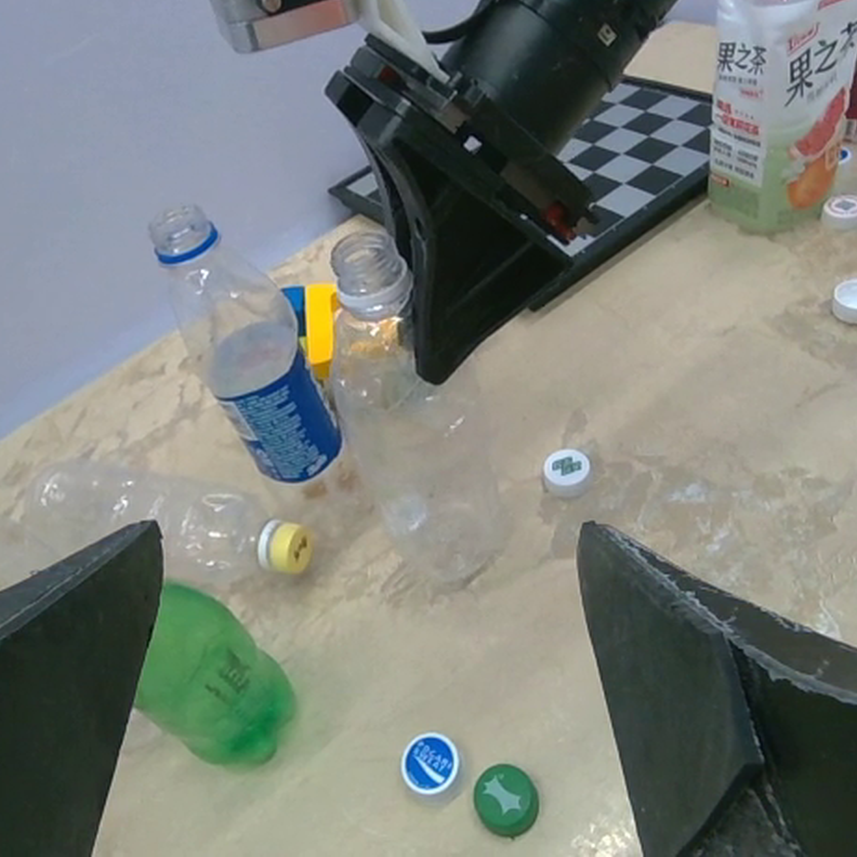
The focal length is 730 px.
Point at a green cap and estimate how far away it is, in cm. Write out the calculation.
Pixel: (504, 792)
Opposite edges: (474, 801), (538, 801)
Apparent size = 538 − 474 = 64 px
Real size ≈ 2.9 cm
Distance from the camera = focal length × real size / apparent size = 730 × 2.9 / 64 = 33.1 cm
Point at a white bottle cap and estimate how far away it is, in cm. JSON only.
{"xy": [844, 214], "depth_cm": 54.5}
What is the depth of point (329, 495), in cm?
50.1
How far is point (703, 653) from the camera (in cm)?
8.7
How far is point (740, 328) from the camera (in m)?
0.509
